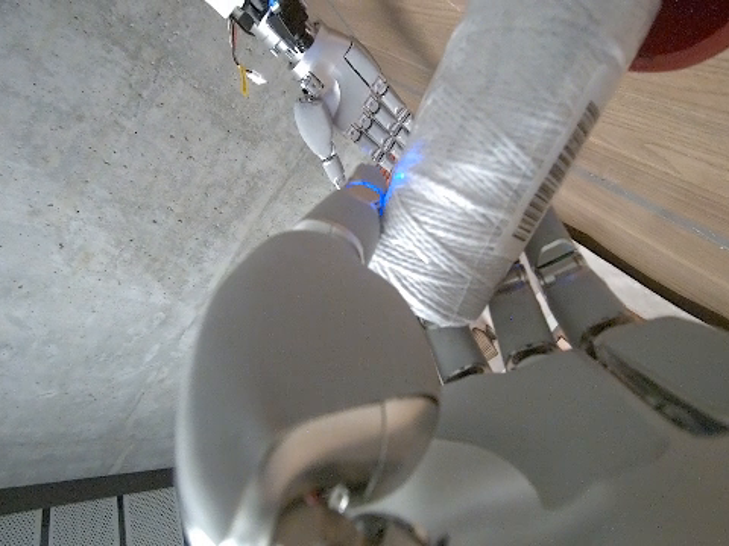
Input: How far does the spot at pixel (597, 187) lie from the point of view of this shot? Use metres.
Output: about 0.410 metres
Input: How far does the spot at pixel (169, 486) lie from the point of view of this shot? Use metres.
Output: about 1.356 metres
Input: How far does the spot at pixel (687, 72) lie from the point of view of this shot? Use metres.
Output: about 0.206 metres
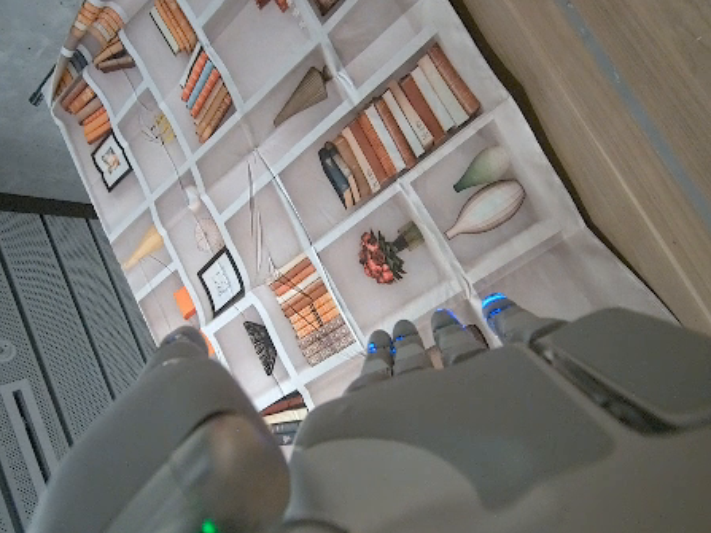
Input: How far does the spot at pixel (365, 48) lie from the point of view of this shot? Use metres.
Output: about 0.619 metres
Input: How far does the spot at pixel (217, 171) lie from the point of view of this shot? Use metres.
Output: about 0.722 metres
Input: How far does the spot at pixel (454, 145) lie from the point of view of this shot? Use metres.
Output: about 0.570 metres
